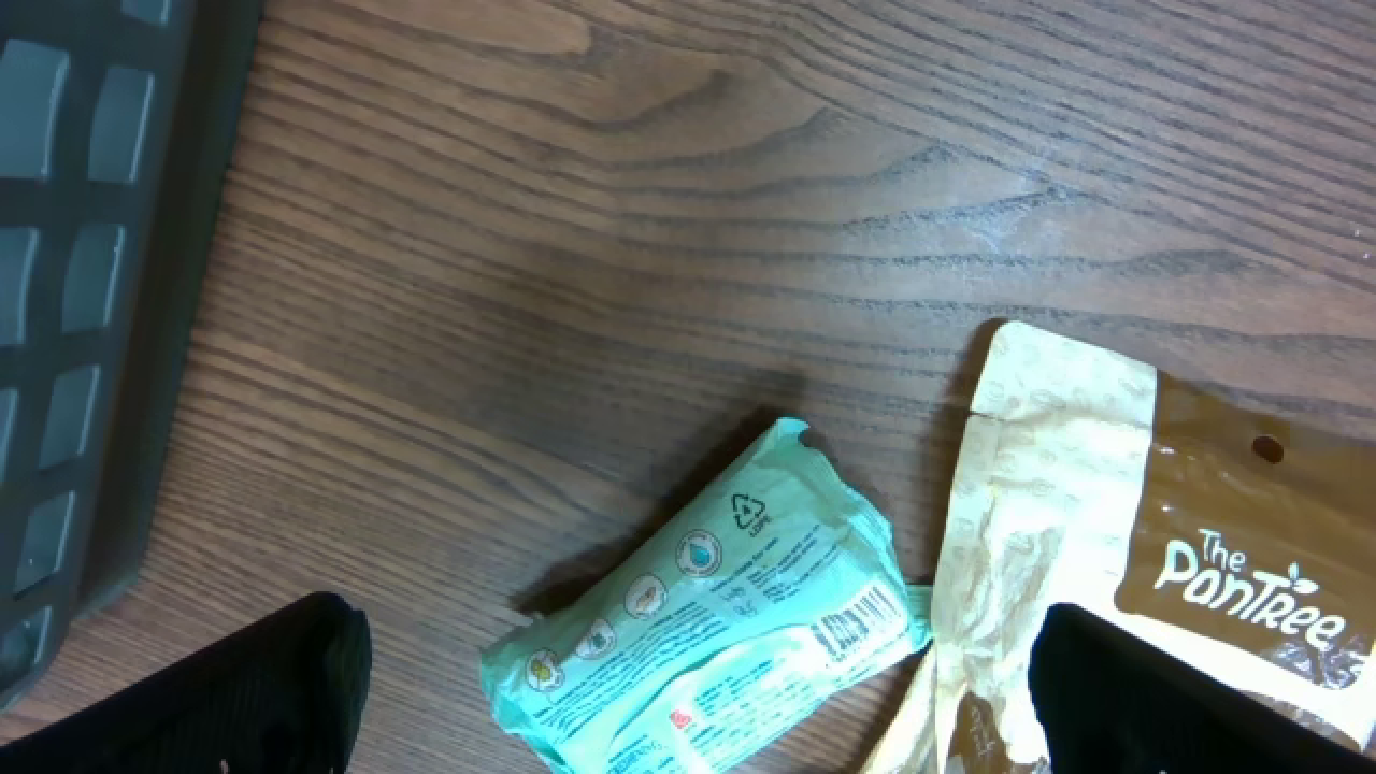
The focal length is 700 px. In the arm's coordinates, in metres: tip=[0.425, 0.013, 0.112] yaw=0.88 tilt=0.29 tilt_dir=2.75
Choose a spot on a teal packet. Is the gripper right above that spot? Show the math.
Teal packet: at (757, 609)
Where the gripper would land: (722, 432)
Gap right in the picture ~ 0.012 m
Gap up in the picture ~ -0.044 m
Picture right, in the arm's axes = (cos(yaw), sin(yaw)) = (cos(0.88), sin(0.88)) = (0.637, 0.771)
Picture up, in the arm's axes = (-sin(yaw), cos(yaw)) = (-0.771, 0.637)
Move = gap right * picture right + gap up * picture up = 0.012 * (0.637, 0.771) + (-0.044) * (-0.771, 0.637) = (0.042, -0.019) m
New position = tip + move = (0.425, 0.013) + (0.042, -0.019) = (0.467, -0.006) m
Length of the move = sqrt(0.042**2 + (-0.019)**2) = 0.046 m
Lined up (within 0.02 m)? 0.046 >= 0.02, so no
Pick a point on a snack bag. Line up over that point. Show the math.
Snack bag: at (1164, 508)
Where the gripper would land: (722, 432)
Gap right in the picture ~ 0.111 m
Gap up in the picture ~ -0.009 m
Picture right, in the arm's axes = (cos(yaw), sin(yaw)) = (cos(0.88), sin(0.88)) = (0.637, 0.771)
Picture up, in the arm's axes = (-sin(yaw), cos(yaw)) = (-0.771, 0.637)
Move = gap right * picture right + gap up * picture up = 0.111 * (0.637, 0.771) + (-0.009) * (-0.771, 0.637) = (0.078, 0.080) m
New position = tip + move = (0.425, 0.013) + (0.078, 0.080) = (0.503, 0.093) m
Length of the move = sqrt(0.078**2 + 0.080**2) = 0.112 m
Lined up already (within 0.02 m)? 0.112 >= 0.02, so no
